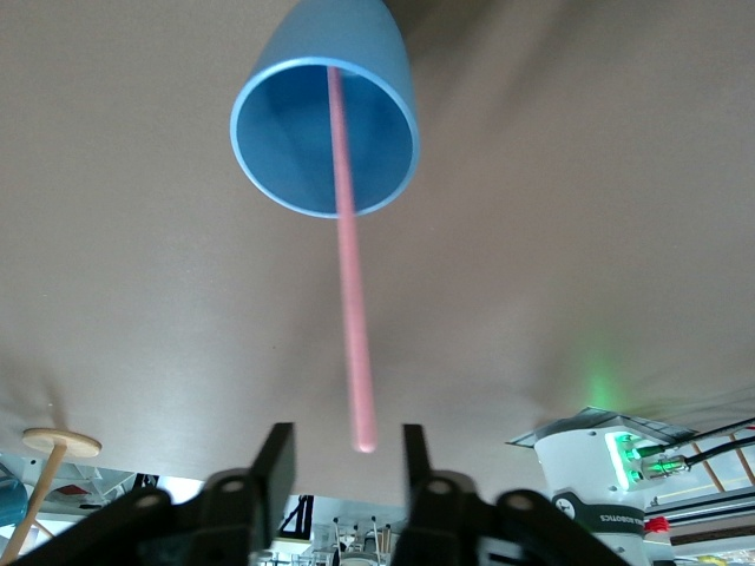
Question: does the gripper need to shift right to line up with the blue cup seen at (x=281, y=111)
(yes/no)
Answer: No.

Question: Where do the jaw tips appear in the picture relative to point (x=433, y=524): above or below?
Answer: The jaw tips appear above point (x=433, y=524) in the picture.

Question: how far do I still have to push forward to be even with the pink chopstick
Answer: The pink chopstick is 0.010m ahead.

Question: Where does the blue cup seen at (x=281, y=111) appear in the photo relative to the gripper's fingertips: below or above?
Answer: In the photo, the blue cup seen at (x=281, y=111) is above the gripper's fingertips.

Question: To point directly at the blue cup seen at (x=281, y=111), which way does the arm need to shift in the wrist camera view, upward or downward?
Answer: I'd say up.

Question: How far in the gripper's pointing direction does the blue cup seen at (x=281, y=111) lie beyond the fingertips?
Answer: That'd be 0.081m.

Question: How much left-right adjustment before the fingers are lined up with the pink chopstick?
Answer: Just about 0.002m to the right.

